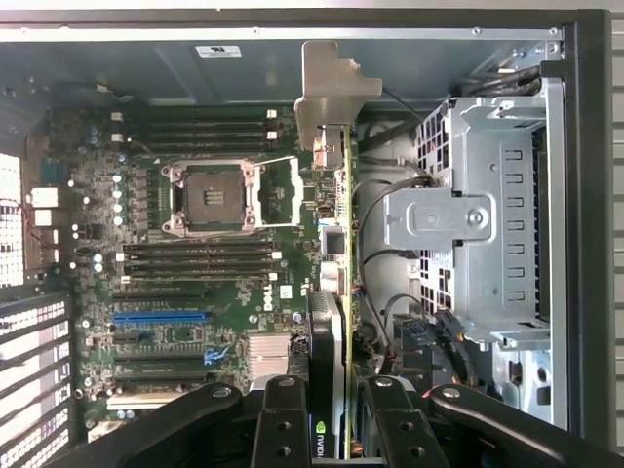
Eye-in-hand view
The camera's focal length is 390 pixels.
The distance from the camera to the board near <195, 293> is 37.7 cm.
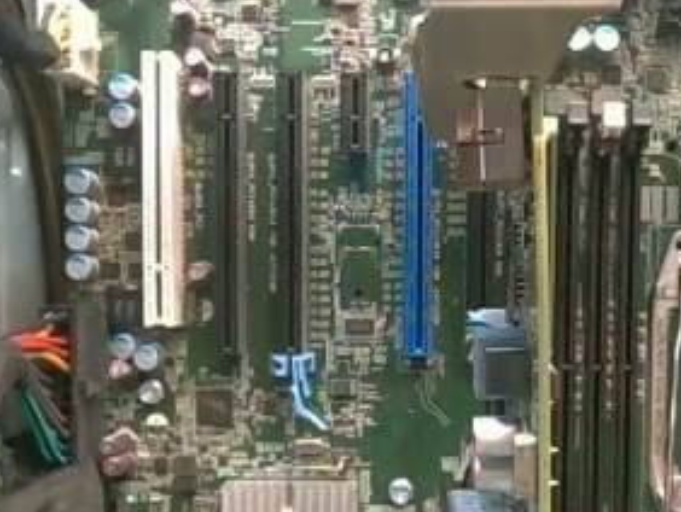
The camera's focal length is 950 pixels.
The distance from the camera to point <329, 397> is 31.4 cm.
